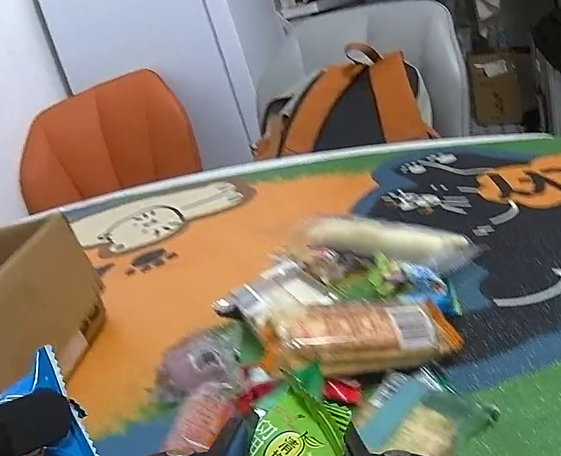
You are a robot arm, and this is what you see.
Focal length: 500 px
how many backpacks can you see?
just one
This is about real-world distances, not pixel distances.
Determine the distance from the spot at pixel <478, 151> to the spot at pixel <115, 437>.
Roughly 45 centimeters.
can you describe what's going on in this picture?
a pile of packaged snacks sits on a table with a colorful cartoon-style surface, and a green packet is near the gripper at the bottom. there's a cardboard box on the left side of the table. behind it are a couple of chairs, one with a backpack in front of its backrest.
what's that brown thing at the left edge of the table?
it's a cardboard box.
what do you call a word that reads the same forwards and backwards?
it's called a palindrome, like 'level'.
